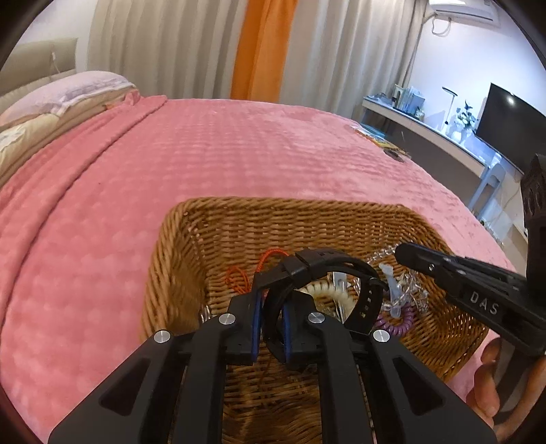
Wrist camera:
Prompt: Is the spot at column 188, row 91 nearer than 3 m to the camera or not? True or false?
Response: true

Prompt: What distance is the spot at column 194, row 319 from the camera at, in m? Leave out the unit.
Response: 0.13

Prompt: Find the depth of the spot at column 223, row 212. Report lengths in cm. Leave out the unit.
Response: 17

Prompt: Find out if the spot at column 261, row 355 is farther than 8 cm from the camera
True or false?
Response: true

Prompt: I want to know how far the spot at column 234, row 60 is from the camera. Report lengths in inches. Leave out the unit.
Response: 50

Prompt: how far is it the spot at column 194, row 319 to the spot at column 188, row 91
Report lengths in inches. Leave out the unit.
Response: 71

